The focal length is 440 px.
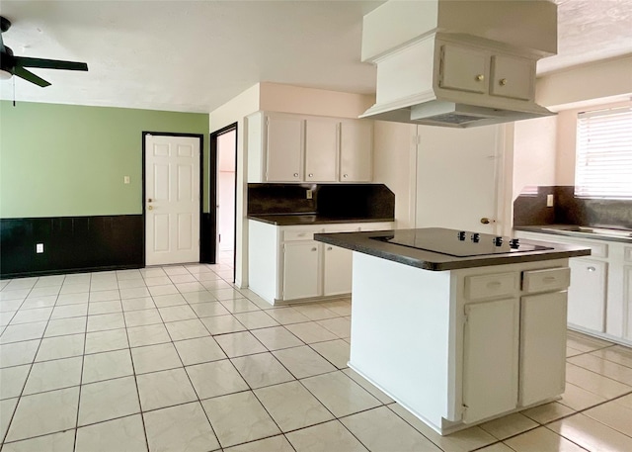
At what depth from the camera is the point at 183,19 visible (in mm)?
2768

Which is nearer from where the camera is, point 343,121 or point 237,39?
point 237,39

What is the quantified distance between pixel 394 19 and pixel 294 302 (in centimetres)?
285

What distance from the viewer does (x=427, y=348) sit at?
86.9 inches

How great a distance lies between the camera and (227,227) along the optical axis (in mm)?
7930

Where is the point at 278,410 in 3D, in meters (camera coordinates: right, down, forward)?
(-0.20, 0.99, 2.34)

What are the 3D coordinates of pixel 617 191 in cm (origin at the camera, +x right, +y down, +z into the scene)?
(265, -30, 382)

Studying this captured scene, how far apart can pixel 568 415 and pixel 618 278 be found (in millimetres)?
1526

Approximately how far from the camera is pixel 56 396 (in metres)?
2.48

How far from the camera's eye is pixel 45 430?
213 centimetres

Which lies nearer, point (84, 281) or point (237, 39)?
point (237, 39)

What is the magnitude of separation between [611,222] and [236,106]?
4.02 meters

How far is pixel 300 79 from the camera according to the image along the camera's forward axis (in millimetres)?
4273

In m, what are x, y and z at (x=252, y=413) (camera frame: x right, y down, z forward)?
(-0.34, 0.99, 2.30)

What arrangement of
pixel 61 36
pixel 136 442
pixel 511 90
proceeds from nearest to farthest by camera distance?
pixel 136 442 < pixel 511 90 < pixel 61 36

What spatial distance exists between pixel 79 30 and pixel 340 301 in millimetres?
3291

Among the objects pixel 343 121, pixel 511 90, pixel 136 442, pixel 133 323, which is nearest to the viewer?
pixel 136 442

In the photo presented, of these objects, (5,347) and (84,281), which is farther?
(84,281)

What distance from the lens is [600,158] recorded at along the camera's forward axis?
12.9ft

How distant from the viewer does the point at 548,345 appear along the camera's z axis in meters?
2.38

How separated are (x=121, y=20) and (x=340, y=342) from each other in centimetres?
271

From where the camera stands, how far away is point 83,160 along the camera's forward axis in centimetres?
579

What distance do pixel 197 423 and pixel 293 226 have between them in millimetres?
2365
